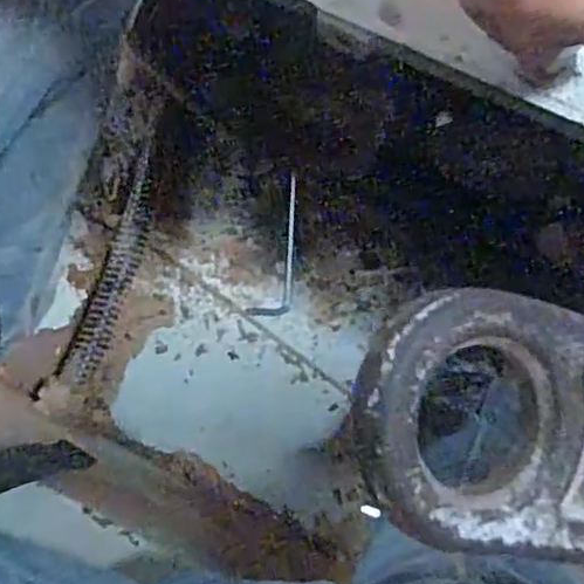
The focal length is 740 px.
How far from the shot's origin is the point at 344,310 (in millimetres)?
633

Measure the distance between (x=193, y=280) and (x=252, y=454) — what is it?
0.508ft

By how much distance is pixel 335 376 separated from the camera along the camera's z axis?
2.050 ft

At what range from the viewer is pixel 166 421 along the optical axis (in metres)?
0.622

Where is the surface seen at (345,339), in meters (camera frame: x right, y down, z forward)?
(0.045, 0.040, 0.627)

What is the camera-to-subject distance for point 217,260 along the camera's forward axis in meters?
0.637

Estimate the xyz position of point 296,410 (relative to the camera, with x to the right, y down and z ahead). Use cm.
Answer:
(0.4, 9.8, 62.3)

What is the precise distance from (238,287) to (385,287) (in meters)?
0.126

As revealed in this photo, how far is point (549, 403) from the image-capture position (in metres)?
0.113

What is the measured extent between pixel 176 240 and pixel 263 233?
0.076 metres

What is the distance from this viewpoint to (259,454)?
62.0 centimetres

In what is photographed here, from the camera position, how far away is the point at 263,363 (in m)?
0.631

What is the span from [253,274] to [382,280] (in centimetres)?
11.1

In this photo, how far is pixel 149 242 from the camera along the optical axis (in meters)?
0.627

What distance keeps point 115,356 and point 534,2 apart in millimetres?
474

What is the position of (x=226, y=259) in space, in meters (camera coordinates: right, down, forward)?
(-0.057, -0.029, 0.637)

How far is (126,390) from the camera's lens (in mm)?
623

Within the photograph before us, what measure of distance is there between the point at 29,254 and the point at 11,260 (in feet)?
0.045
